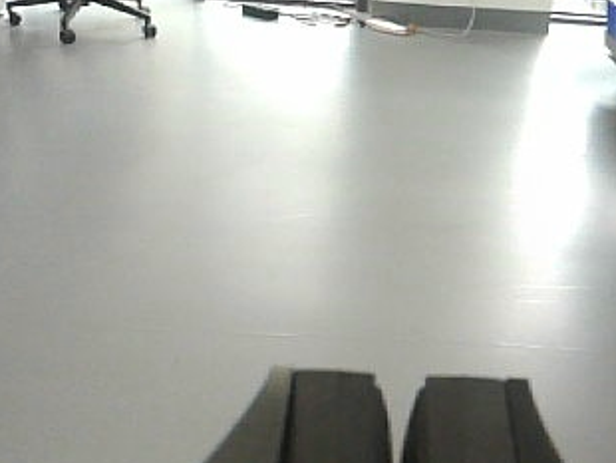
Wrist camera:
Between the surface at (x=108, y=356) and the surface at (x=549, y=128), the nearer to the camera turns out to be the surface at (x=108, y=356).
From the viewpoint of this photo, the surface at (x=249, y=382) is 1.85 m away.
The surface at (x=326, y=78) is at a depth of 3.66 m.
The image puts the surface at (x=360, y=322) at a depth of 2.07 m.
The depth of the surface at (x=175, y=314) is 2.07 m.
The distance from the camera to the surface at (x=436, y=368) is 1.93 m.
